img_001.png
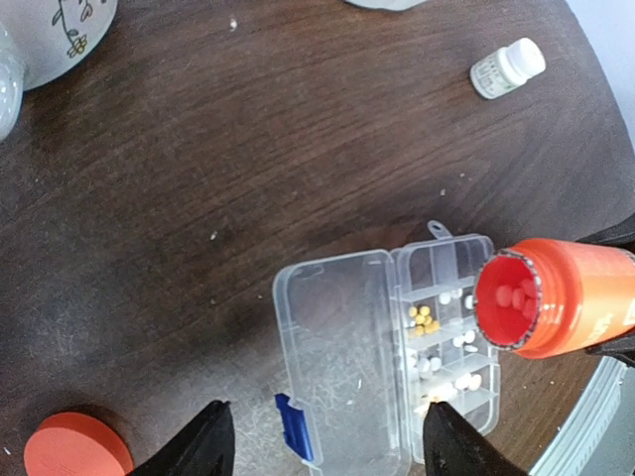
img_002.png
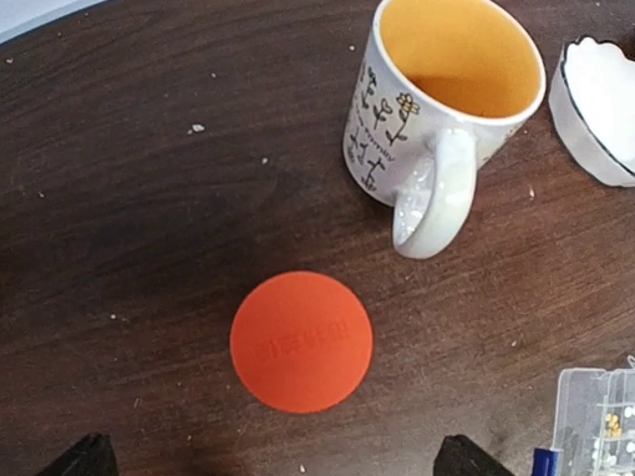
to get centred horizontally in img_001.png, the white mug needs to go right.
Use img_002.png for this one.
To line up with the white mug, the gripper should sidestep right.
